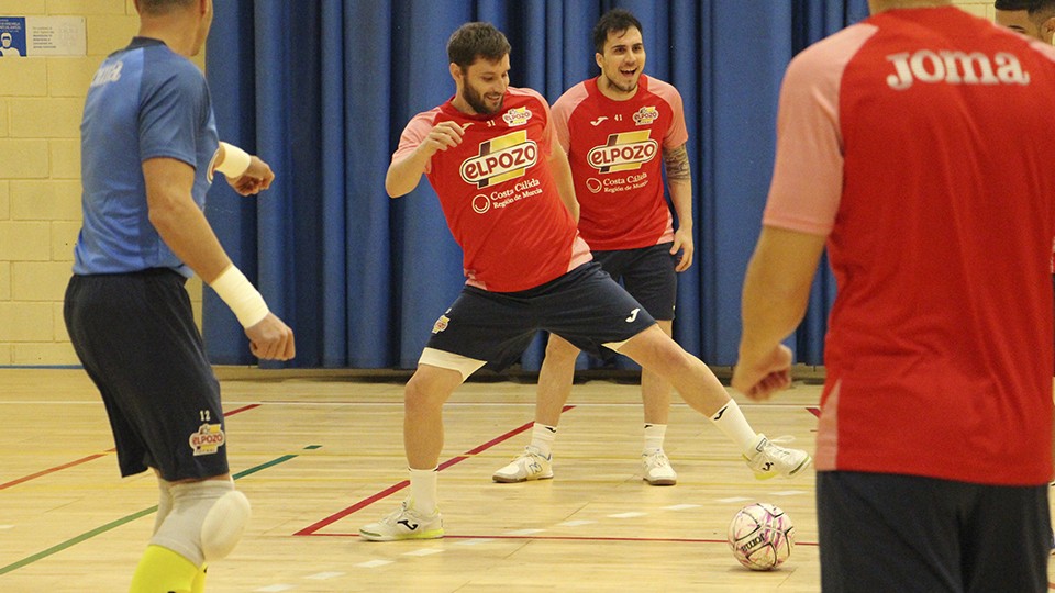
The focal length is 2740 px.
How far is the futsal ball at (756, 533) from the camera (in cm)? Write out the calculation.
Edges: (761, 502), (761, 571)
Physical size: about 20.5 cm
Size in the image = 571 - 502 = 69 px
Depth = focal length * physical size / size in the image = 2740 * 20.5 / 69 = 814.1 cm
